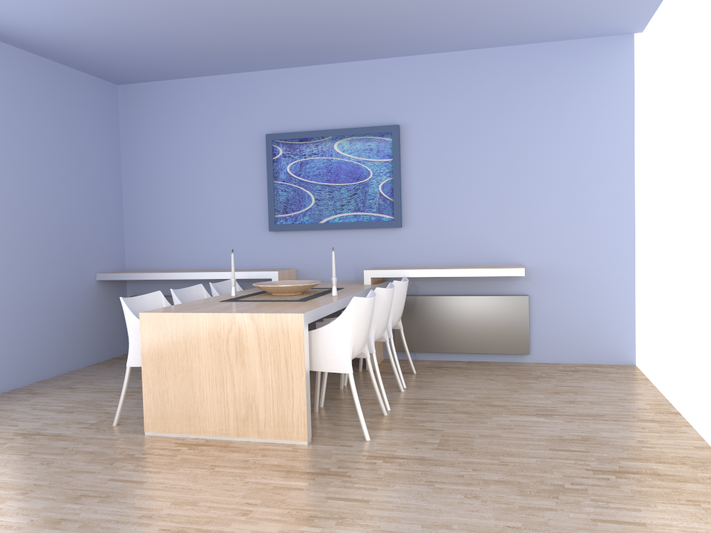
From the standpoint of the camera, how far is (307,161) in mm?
5628

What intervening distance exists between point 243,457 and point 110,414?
4.37ft

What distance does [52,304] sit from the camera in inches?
206

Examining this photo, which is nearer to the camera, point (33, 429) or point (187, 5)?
point (33, 429)

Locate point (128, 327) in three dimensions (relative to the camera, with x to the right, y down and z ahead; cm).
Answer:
(-139, 38, 377)

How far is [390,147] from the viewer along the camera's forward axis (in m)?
5.43

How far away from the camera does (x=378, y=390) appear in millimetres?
3846

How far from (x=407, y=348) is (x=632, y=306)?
6.19 ft

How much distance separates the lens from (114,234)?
19.9 feet

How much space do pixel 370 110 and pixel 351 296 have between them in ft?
6.69

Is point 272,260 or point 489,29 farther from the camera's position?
point 272,260

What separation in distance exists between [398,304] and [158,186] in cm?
291

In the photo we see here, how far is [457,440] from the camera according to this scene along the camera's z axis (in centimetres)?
335

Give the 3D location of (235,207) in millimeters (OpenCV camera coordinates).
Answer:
(-1155, -563, 5905)

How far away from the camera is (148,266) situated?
6.17m

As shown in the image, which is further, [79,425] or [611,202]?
[611,202]

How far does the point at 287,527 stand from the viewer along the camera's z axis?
239 cm

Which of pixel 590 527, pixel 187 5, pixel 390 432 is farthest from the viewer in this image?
pixel 187 5

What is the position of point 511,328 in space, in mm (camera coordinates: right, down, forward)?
(1327, 529, 5243)

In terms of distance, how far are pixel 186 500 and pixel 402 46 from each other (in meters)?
3.94

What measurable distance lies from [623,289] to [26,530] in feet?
14.7

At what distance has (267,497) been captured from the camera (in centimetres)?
268

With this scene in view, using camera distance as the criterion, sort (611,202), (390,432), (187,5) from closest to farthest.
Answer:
(390,432) < (187,5) < (611,202)
